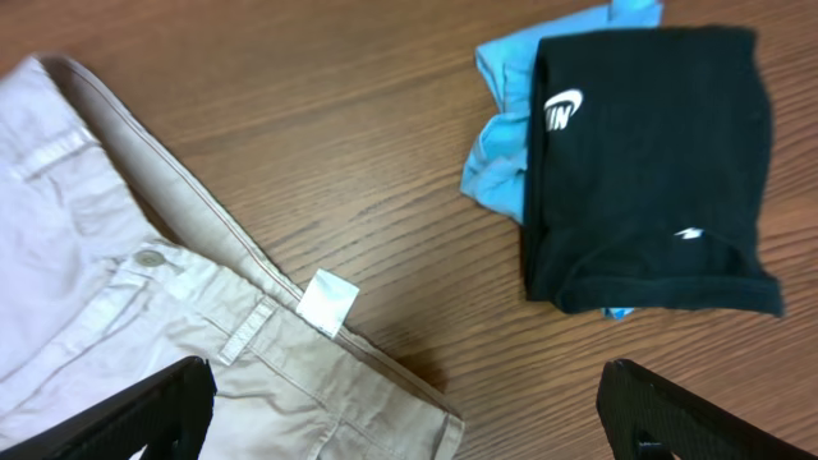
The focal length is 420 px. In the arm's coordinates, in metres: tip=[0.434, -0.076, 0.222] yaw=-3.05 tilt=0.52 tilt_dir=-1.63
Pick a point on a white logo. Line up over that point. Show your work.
White logo: at (564, 104)
Spot straight below the gripper: (381, 296)
Gap right in the picture ≈ 0.115 m
Gap up in the picture ≈ 0.130 m
Picture right, in the arm's axes = (cos(yaw), sin(yaw)) = (cos(-3.05), sin(-3.05)) = (-0.996, -0.091)
Picture up, in the arm's axes = (-sin(yaw), cos(yaw)) = (0.091, -0.996)
Move = gap right × picture right + gap up × picture up = 0.115 × (-0.996, -0.091) + 0.130 × (0.091, -0.996) = (-0.103, -0.140) m
Target = tip + move = (0.434, -0.076) + (-0.103, -0.140) = (0.331, -0.216) m
Distance to move = √((-0.103)² + (-0.140)²) = 0.174 m
Lined up before moving (within 0.02 m)? 0.174 ≥ 0.02, so no
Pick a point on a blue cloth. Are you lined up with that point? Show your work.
Blue cloth: at (492, 183)
Spot straight below the gripper: (381, 296)
Gap right in the picture ≈ 0.082 m
Gap up in the picture ≈ 0.087 m
Picture right, in the arm's axes = (cos(yaw), sin(yaw)) = (cos(-3.05), sin(-3.05)) = (-0.996, -0.091)
Picture up, in the arm's axes = (-sin(yaw), cos(yaw)) = (0.091, -0.996)
Move = gap right × picture right + gap up × picture up = 0.082 × (-0.996, -0.091) + 0.087 × (0.091, -0.996) = (-0.074, -0.094) m
Target = tip + move = (0.434, -0.076) + (-0.074, -0.094) = (0.360, -0.170) m
Distance to move = √((-0.074)² + (-0.094)²) = 0.120 m
Lined up (within 0.02 m)? 0.120 ≥ 0.02, so no
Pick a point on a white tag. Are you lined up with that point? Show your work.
White tag: at (327, 299)
Spot straight below the gripper: (381, 296)
Gap right in the picture ≈ -0.041 m
Gap up in the picture ≈ -0.002 m
Picture right, in the arm's axes = (cos(yaw), sin(yaw)) = (cos(-3.05), sin(-3.05)) = (-0.996, -0.091)
Picture up, in the arm's axes = (-sin(yaw), cos(yaw)) = (0.091, -0.996)
Move = gap right × picture right + gap up × picture up = -0.041 × (-0.996, -0.091) + (-0.002) × (0.091, -0.996) = (0.041, 0.006) m
Target = tip + move = (0.434, -0.076) + (0.041, 0.006) = (0.475, -0.070) m
Distance to move = √(0.041² + 0.006²) = 0.041 m
Lined up (within 0.02 m)? 0.041 ≥ 0.02, so no
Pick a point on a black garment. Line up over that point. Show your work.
Black garment: at (648, 164)
Spot straight below the gripper: (381, 296)
Gap right in the picture ≈ 0.171 m
Gap up in the picture ≈ 0.092 m
Picture right, in the arm's axes = (cos(yaw), sin(yaw)) = (cos(-3.05), sin(-3.05)) = (-0.996, -0.091)
Picture up, in the arm's axes = (-sin(yaw), cos(yaw)) = (0.091, -0.996)
Move = gap right × picture right + gap up × picture up = 0.171 × (-0.996, -0.091) + 0.092 × (0.091, -0.996) = (-0.162, -0.107) m
Target = tip + move = (0.434, -0.076) + (-0.162, -0.107) = (0.272, -0.183) m
Distance to move = √((-0.162)² + (-0.107)²) = 0.194 m
Lined up before moving (within 0.02 m)? 0.194 ≥ 0.02, so no
